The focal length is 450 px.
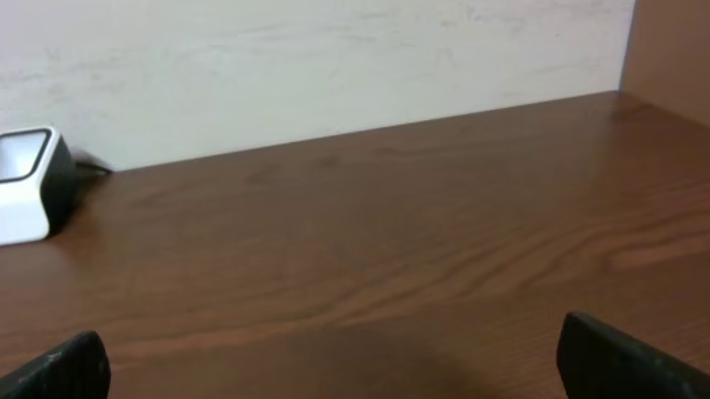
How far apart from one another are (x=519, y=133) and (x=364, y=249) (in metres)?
0.30

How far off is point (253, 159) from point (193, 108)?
100 millimetres

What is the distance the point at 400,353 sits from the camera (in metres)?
0.29

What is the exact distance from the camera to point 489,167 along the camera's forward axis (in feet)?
1.67

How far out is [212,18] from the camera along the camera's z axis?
1.662ft

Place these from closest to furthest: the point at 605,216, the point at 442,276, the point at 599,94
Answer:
the point at 442,276 → the point at 605,216 → the point at 599,94

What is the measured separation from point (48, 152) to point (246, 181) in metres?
0.21

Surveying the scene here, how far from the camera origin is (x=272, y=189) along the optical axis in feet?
1.62

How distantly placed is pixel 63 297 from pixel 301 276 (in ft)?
0.67

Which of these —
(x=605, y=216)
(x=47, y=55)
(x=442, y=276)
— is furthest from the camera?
(x=47, y=55)

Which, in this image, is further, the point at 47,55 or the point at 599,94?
the point at 599,94

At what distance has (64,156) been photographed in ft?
1.59

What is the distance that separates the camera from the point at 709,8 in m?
0.54

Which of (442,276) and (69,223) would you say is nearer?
(442,276)

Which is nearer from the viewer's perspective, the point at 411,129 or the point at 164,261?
the point at 164,261

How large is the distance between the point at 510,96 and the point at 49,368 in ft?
2.14

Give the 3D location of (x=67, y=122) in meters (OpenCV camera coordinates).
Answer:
(-0.359, -0.097, 0.526)

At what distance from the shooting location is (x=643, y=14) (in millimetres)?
616

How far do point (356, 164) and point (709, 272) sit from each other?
1.104 ft

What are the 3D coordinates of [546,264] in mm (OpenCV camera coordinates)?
(152, 52, 365)

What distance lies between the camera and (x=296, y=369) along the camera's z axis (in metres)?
0.29

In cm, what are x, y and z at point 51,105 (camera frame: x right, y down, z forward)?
(-37.1, -11.5, 51.3)

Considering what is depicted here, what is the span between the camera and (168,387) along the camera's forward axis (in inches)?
10.94
